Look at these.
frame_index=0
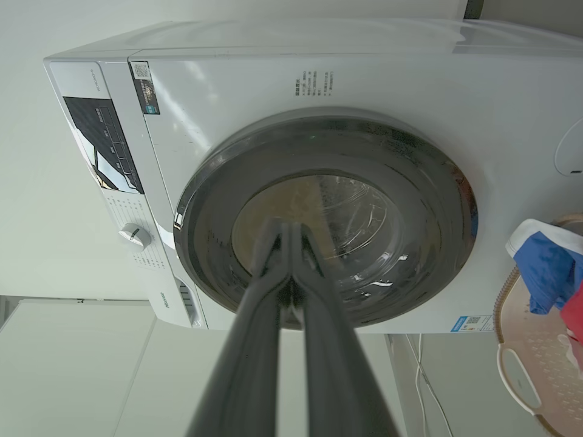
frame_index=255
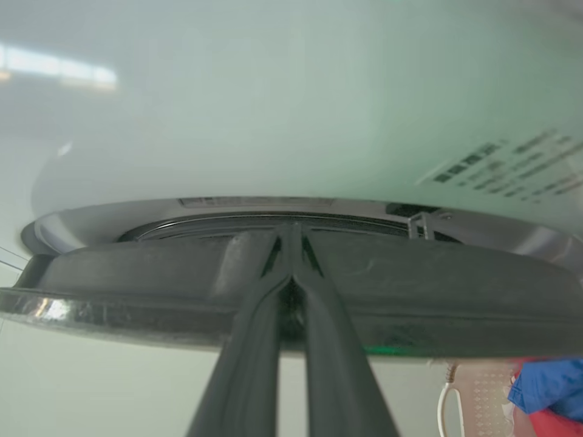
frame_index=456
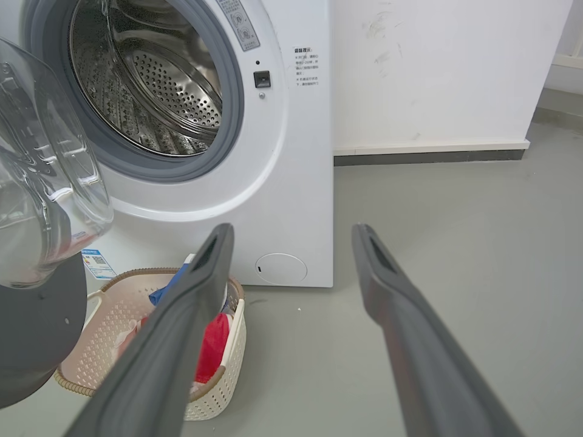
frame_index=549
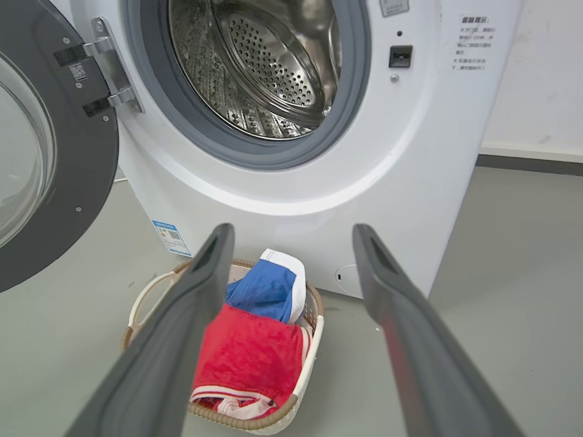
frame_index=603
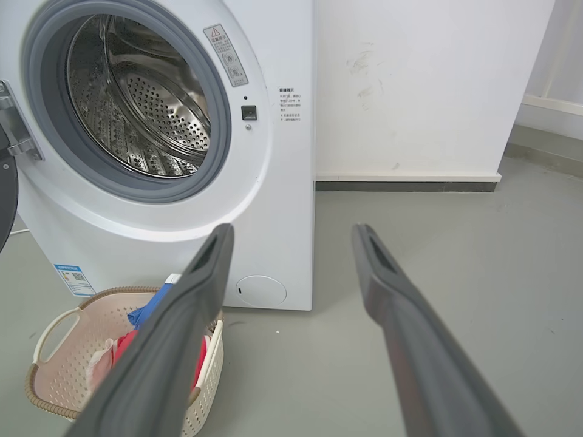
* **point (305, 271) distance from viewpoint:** 620 millimeters
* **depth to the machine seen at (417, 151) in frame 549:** 360 millimeters
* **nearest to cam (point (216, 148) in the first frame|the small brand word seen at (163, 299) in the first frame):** point (216, 148) in the first frame
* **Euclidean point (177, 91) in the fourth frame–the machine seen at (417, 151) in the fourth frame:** 386 millimeters
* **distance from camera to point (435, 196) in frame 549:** 394 millimeters
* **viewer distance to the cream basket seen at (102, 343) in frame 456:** 565 millimeters
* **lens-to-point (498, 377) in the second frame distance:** 521 millimeters
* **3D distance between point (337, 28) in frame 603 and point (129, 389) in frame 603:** 1037 millimeters
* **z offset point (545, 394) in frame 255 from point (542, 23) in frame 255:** 314 millimeters
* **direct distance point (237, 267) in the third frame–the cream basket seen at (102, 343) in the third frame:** 296 millimeters
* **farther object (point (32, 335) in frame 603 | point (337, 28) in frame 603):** point (337, 28) in frame 603
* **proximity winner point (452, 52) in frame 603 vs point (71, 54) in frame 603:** point (71, 54) in frame 603
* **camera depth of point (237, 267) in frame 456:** 667 millimeters
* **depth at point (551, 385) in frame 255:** 364 millimeters
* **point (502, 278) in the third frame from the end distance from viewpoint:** 701 millimeters
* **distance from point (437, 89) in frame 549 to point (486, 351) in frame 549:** 494 millimeters
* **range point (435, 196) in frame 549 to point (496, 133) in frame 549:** 663 millimeters
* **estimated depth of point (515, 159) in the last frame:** 1361 millimeters
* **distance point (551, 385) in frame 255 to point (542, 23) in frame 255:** 481 millimeters
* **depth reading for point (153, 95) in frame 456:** 836 millimeters
